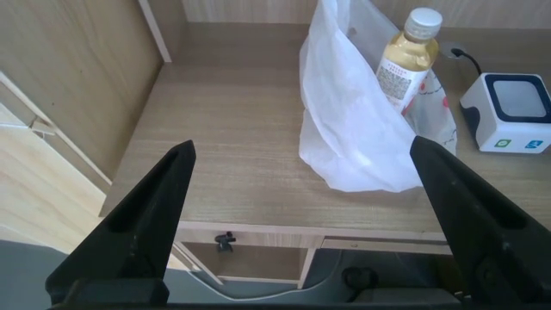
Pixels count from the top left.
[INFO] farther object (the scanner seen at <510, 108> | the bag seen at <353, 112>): scanner
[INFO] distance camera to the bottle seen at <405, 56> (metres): 0.351
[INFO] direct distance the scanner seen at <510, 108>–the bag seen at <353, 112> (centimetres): 24.6
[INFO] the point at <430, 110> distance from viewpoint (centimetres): 43.0
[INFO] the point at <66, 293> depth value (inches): 2.6
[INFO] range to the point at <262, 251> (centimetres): 92.1
